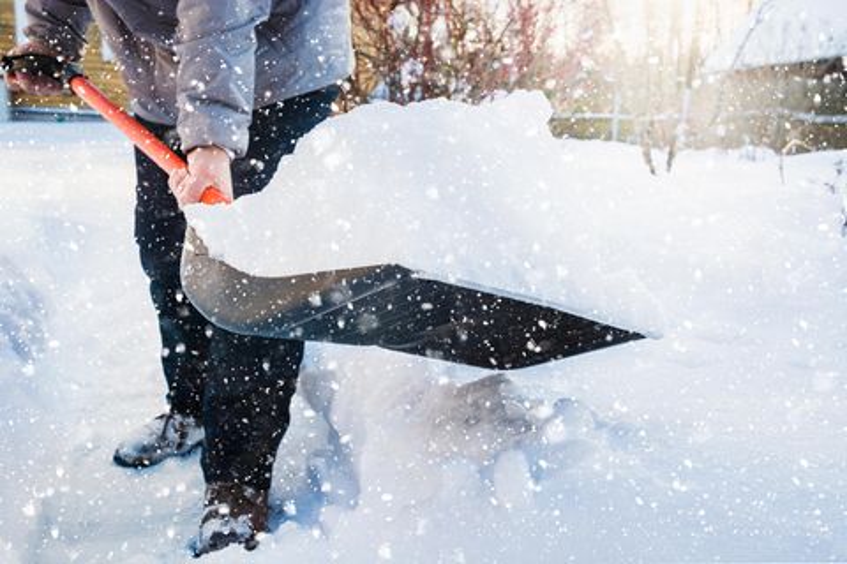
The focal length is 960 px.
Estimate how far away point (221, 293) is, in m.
1.498
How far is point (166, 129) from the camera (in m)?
1.886
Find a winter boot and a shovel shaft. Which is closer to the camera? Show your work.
Winter boot: pixel (159, 441), depth ≈ 201.2 cm
Shovel shaft: pixel (138, 134), depth ≈ 178.5 cm
Compare the depths: 178.5 < 201.2
Answer: shovel shaft
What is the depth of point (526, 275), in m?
1.453
